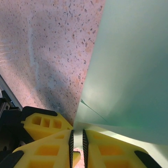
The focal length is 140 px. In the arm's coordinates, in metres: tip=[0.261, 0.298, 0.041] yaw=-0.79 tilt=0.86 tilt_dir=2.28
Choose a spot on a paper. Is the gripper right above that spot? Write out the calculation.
Paper: pixel (138, 70)
Spot straight below the gripper: (108, 117)
Gap right in the picture ≈ 0.019 m
Gap up in the picture ≈ 0.045 m
Picture right, in the arm's axes = (cos(yaw), sin(yaw)) = (cos(-0.79), sin(-0.79)) = (0.704, -0.710)
Picture up, in the arm's axes = (-sin(yaw), cos(yaw)) = (0.710, 0.704)
Move = gap right × picture right + gap up × picture up = 0.019 × (0.704, -0.710) + 0.045 × (0.710, 0.704) = (0.045, 0.018) m
New position = tip + move = (0.261, 0.298) + (0.045, 0.018) = (0.306, 0.316) m
Distance to move = √(0.045² + 0.018²) = 0.048 m
Lined up (within 0.02 m)? 0.048 ≥ 0.02, so no
